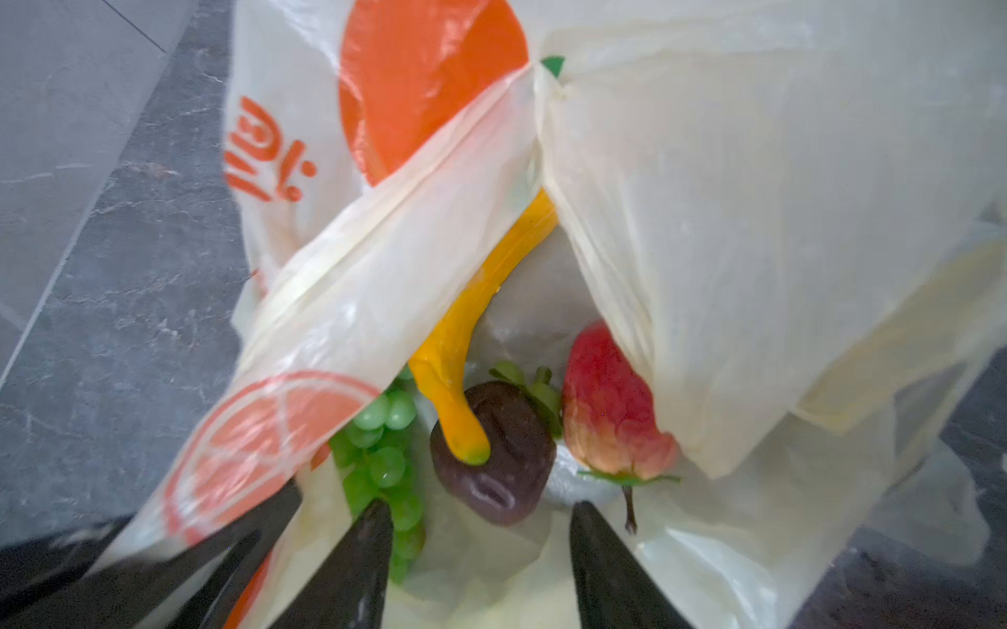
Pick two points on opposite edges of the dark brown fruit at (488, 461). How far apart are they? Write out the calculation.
True span ≈ 4.8 cm
Endpoints: (458, 497), (534, 410)
Span in the image = √((534 − 458)² + (497 − 410)²) = 116 px
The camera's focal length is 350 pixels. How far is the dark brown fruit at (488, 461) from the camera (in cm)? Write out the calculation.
Depth = focal length × true span / span in the image = 350 × 4.8 / 116 = 14.5 cm
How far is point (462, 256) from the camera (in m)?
0.10
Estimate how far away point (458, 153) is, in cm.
9.3
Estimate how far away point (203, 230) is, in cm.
26.9
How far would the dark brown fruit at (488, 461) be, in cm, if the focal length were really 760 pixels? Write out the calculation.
Depth = focal length × true span / span in the image = 760 × 4.8 / 116 = 31.4 cm
